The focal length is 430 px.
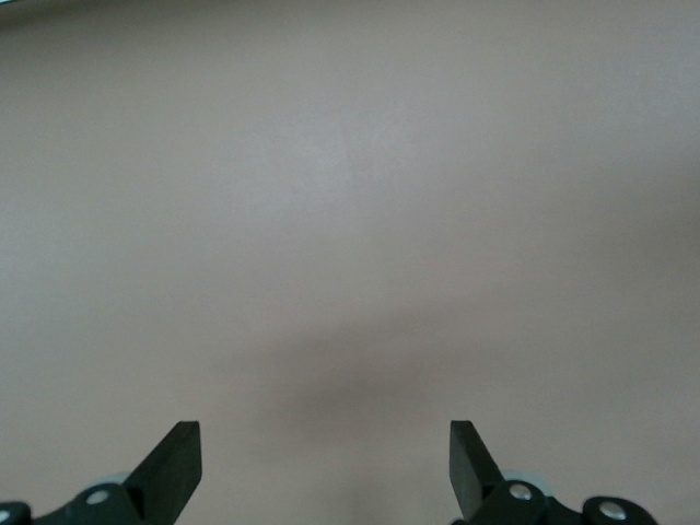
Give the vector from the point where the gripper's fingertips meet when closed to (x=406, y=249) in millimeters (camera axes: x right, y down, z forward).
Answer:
(85, -87, 433)

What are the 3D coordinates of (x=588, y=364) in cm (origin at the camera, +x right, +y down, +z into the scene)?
(34.4, 14.2, 61.5)

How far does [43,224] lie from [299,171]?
1.209 ft

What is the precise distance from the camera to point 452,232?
1.952ft

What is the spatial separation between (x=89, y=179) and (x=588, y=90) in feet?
2.299

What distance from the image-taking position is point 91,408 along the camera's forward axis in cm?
61.9

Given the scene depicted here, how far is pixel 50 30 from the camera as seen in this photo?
0.563 m

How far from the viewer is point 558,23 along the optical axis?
56.6 centimetres

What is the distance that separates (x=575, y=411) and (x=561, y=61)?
1.634 ft

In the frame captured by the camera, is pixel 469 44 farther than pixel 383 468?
No

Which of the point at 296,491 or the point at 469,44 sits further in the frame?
the point at 296,491

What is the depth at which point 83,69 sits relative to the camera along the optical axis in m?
0.569

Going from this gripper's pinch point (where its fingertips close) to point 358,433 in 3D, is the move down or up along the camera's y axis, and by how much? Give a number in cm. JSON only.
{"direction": "down", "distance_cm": 18.3}

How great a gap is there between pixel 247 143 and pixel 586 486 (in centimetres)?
70.6

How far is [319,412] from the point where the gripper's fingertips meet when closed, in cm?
48.2

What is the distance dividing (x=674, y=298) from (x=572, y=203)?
0.205m

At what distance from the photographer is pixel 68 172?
58.3cm

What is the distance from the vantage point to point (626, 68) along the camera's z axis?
0.573 metres

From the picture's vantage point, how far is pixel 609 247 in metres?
0.598

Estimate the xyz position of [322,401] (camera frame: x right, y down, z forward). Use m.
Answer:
(-0.046, 0.197, 0.619)

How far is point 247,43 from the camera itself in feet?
1.859

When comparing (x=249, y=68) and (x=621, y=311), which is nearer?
(x=249, y=68)

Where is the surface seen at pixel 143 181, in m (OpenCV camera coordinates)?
(-0.291, -0.120, 0.585)

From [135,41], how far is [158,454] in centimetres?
61.6

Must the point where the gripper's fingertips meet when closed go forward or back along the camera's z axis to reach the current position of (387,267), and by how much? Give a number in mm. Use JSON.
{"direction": "forward", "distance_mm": 435}
